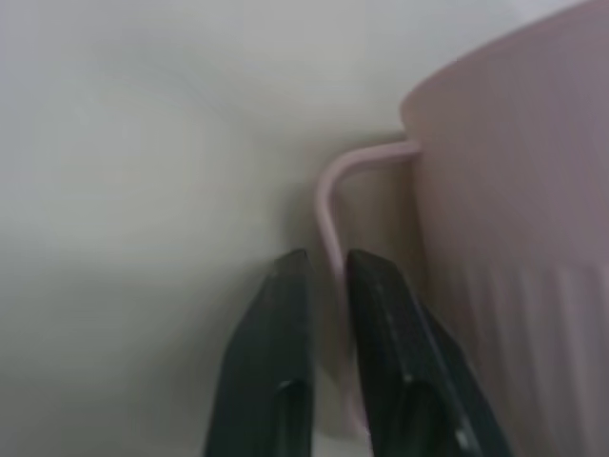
How far does the thin pink handle located at (324, 198) sit from the surface at (447, 71)? Reply in plain English. It's about 3.9 centimetres.
Of the surface at (570, 279) and the thin pink handle located at (324, 198), which has the smaller depth? Reply in plain English. Closer: the surface at (570, 279)
How far off is the surface at (570, 279) from the surface at (252, 266)? Reply in plain English. They're about 6.9 centimetres apart.
Please tell me the depth of the surface at (422, 181) as seen from the camera. Reply in plain English. Depth: 9.2 centimetres.
How much distance lies between the surface at (355, 211) and the surface at (422, 181), point to point? Reply in plain English. approx 2.2 centimetres
depth from camera for the surface at (355, 211)
Reply in plain English. 10.8 centimetres, roughly.
